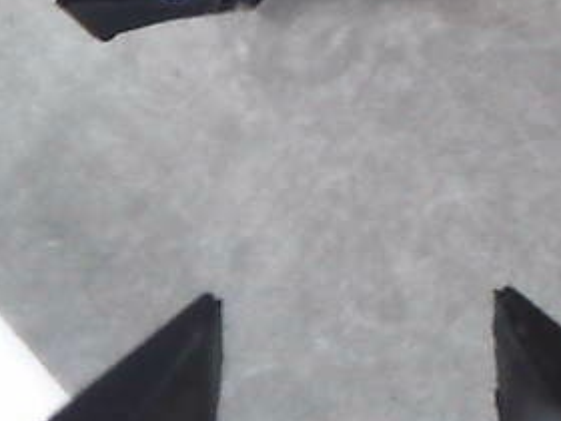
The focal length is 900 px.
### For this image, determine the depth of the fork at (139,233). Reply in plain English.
I can't answer that: there isn't a fork in the photo.

### Estimate the camera's range to the spot at (279,375). Reply in plain English.
About 36.2 centimeters from the camera.

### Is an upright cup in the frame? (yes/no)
no

### Can you see the grey table mat? (yes/no)
yes

